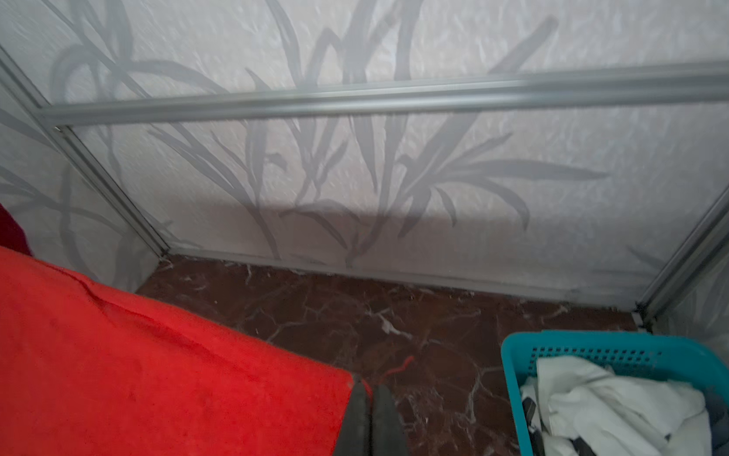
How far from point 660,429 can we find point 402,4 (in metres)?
0.56

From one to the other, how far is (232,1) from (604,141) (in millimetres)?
548

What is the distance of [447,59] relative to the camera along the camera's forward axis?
389 millimetres

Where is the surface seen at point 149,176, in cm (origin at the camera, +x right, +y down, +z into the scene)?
(-51.2, -11.5, 70.8)

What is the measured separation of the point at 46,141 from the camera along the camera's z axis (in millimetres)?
648

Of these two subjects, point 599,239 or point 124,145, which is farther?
point 124,145

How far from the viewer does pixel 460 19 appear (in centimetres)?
35.8

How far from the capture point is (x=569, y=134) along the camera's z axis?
411 millimetres

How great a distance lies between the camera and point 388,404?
8.1 cm

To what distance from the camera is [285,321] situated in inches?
25.04

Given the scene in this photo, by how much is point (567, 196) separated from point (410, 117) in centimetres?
28.2

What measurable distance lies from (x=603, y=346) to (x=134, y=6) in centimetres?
83.2

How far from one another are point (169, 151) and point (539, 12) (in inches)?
27.25

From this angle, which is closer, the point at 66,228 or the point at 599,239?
the point at 599,239

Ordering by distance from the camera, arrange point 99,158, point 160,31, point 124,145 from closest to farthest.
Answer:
point 160,31
point 124,145
point 99,158

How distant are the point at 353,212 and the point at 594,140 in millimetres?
414

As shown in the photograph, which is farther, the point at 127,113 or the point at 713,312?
the point at 127,113

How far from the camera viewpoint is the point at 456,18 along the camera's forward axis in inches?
14.09

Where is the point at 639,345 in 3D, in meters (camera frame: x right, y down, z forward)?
(0.378, 0.150, 0.399)

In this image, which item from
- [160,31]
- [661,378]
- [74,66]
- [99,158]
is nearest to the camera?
[661,378]

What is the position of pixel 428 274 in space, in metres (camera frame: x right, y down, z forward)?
(0.148, 0.101, 0.680)

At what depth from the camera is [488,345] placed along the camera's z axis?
1.748 feet

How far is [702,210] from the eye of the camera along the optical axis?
428mm
